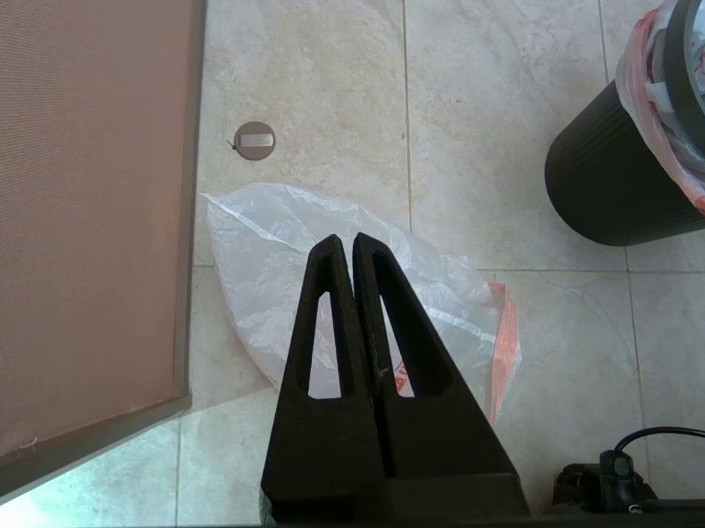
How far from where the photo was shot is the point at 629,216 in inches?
24.55

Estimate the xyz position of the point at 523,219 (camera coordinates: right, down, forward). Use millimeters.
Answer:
(242, -64, 725)

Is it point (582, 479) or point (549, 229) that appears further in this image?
point (549, 229)

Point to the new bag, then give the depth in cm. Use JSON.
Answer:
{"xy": [279, 250], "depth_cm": 53.2}

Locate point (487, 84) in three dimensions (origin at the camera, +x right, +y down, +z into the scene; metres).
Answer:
(0.203, -0.273, 0.769)

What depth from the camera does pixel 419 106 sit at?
2.450 ft

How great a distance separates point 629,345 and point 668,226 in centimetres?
18.4

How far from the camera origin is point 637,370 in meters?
0.696

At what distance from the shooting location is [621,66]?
1.658 ft

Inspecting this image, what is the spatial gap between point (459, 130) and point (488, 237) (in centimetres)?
16.9

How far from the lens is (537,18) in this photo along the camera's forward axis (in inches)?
31.78

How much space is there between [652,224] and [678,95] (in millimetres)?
203

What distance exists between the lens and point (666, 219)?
0.583m

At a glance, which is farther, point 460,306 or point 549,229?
point 549,229

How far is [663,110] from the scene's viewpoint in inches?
18.06

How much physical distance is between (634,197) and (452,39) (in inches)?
14.68

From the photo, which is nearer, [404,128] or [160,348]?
[160,348]

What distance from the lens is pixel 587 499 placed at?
21.83 inches
